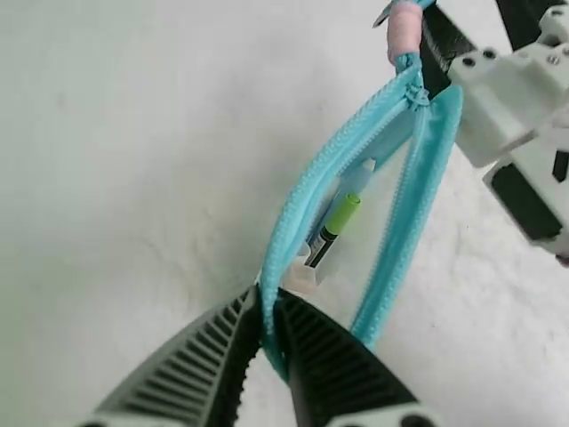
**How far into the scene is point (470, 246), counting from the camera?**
around 32.0 centimeters

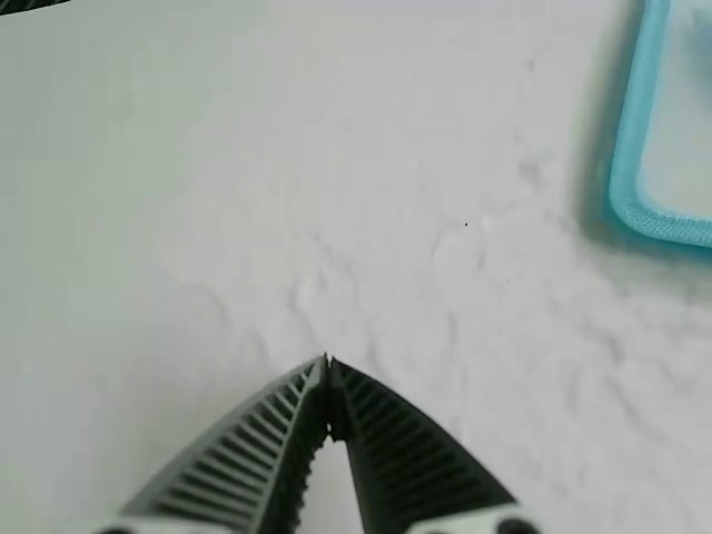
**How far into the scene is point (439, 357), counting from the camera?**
around 17.8 centimeters

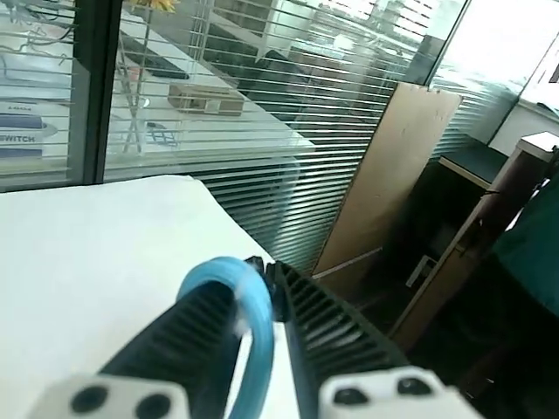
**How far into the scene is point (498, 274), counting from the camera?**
around 94.2 centimeters

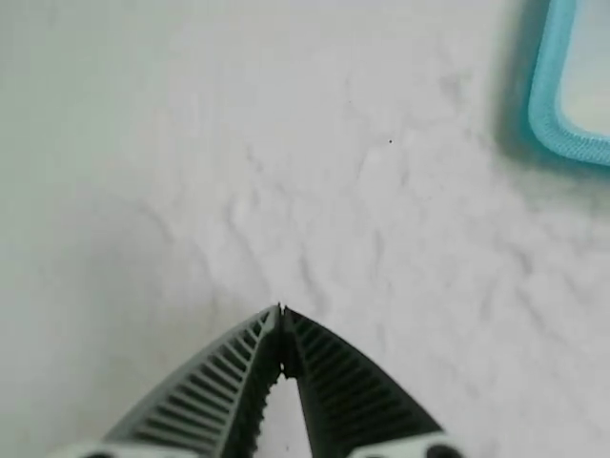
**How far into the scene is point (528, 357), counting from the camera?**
around 14.4 centimeters

